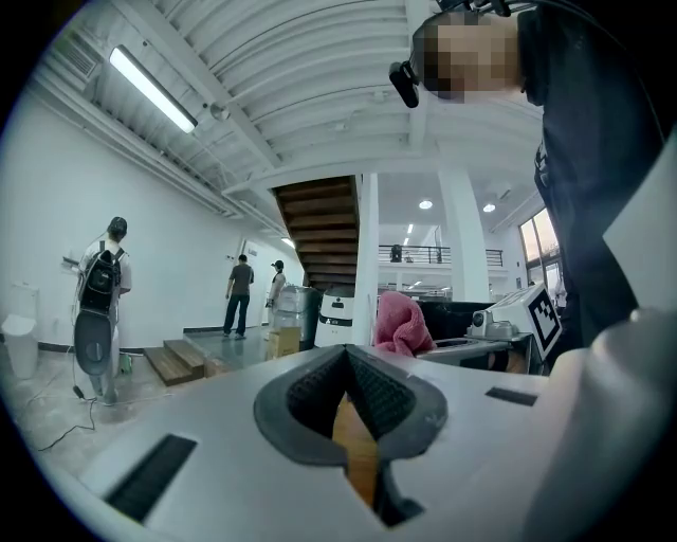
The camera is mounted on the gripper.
I want to know how far the spot at pixel <335, 266> is from the camera. Report lengths in feet. Format: JSON

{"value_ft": 10.7}

The spot at pixel <216, 345> is how far from the camera? Report lengths in feet. Format: JSON

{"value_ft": 6.4}

I'm trying to tell which is farther from the camera, the spot at pixel <453, 222> or the spot at pixel <481, 247>. Format: JSON

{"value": "spot at pixel <453, 222>"}

Guess how far the spot at pixel <365, 125> is from the lens. Report lengths in feet. Format: JSON

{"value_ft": 4.4}

For this image, is the camera closer to the spot at pixel <290, 299> or not, when compared with the spot at pixel <261, 361>? Format: JSON

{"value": false}

